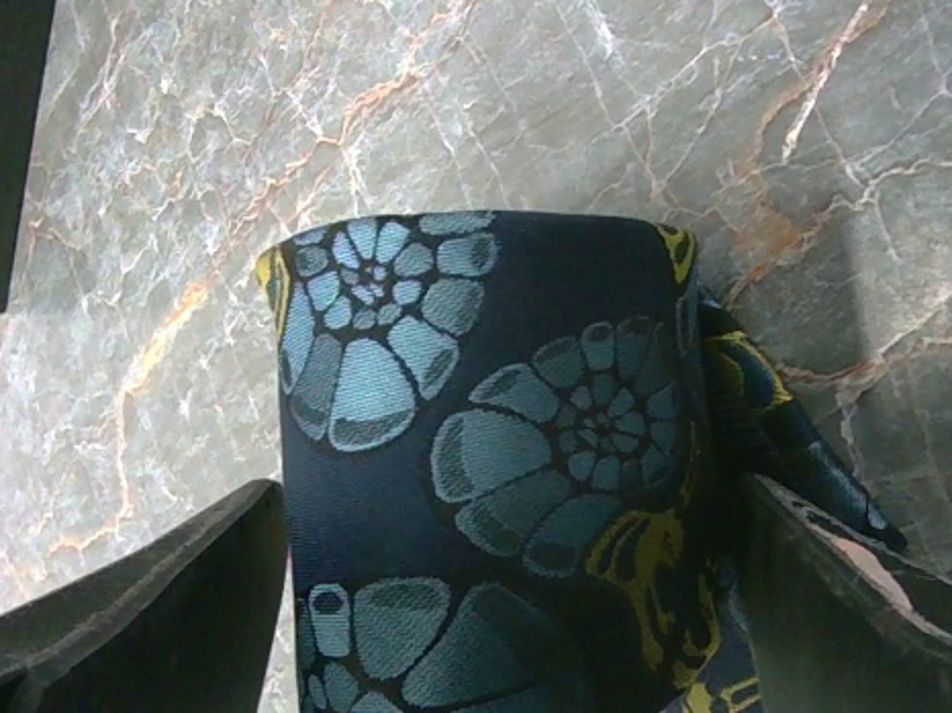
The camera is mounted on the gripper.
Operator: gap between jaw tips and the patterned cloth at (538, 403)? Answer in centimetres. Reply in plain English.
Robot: approx 4.8 cm
